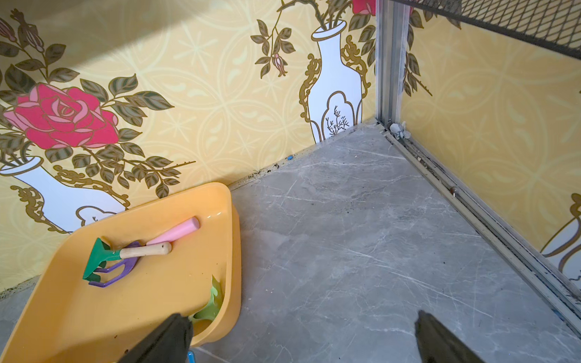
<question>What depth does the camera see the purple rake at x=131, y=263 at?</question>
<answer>18.4 inches.</answer>
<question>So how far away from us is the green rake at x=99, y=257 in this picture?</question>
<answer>17.7 inches.</answer>
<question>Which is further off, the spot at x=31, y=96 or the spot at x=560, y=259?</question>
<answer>The spot at x=31, y=96.</answer>
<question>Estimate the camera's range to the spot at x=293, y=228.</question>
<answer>16.9 inches.</answer>
